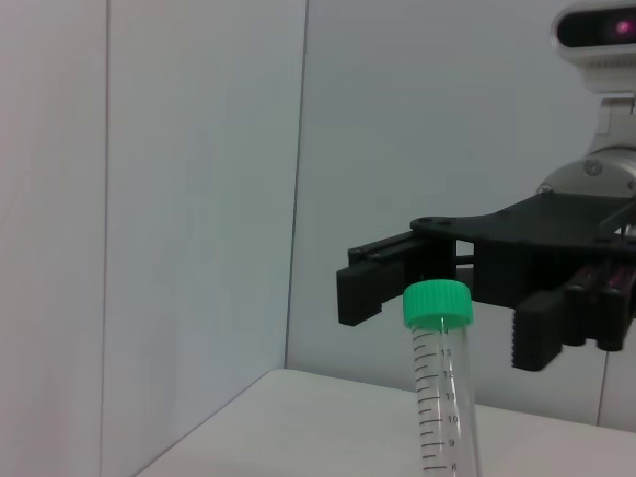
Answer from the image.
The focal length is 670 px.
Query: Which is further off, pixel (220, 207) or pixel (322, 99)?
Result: Pixel (322, 99)
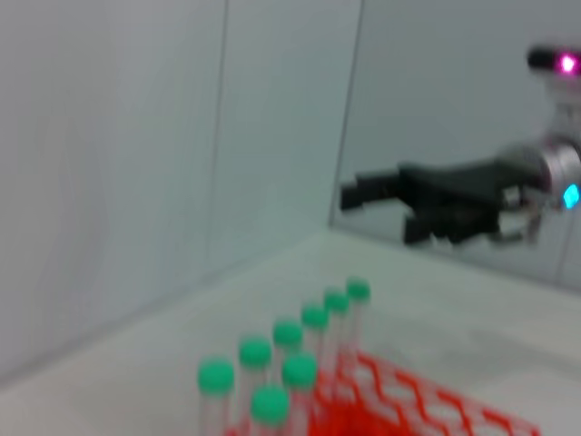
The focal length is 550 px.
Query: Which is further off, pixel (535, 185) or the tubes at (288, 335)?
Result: Pixel (535, 185)
